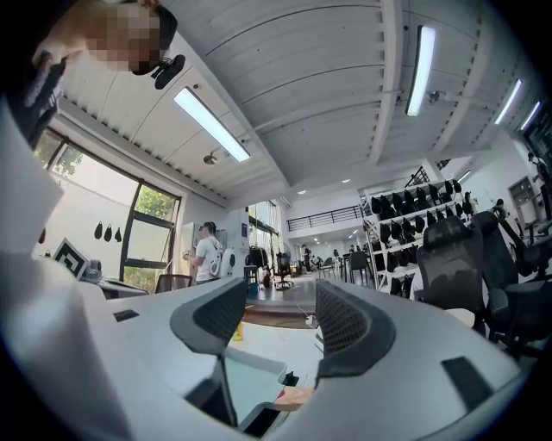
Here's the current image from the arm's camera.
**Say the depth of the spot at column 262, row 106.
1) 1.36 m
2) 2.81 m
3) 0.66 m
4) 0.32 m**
1

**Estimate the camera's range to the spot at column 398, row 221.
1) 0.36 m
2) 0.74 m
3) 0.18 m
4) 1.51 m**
4

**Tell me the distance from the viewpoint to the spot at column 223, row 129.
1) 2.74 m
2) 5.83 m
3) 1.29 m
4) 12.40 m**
3

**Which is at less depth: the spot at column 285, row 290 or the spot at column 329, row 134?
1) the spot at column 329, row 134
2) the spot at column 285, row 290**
1

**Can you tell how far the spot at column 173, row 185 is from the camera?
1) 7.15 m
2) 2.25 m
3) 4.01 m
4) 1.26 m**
2

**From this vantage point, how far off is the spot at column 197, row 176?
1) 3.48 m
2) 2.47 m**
2

